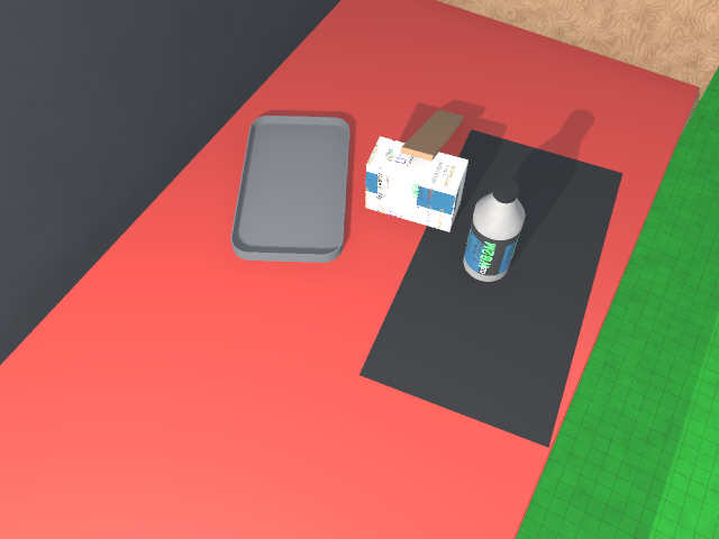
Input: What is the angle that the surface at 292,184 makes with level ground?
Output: About 0 deg.
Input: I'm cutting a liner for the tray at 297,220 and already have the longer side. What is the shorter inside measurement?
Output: About 15.4 cm.
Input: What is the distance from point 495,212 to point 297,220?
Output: About 30.3 cm.
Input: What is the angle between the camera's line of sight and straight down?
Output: About 34 deg.
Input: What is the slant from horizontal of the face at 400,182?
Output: About 90 deg.
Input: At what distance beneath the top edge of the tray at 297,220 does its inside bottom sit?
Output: About 1.6 cm.
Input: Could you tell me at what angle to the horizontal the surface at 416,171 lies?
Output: About 1 deg.
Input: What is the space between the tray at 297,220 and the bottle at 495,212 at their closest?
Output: About 17.0 cm.
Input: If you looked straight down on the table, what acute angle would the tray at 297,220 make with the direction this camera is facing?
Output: About 2 deg.
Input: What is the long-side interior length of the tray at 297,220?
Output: About 26.6 cm.
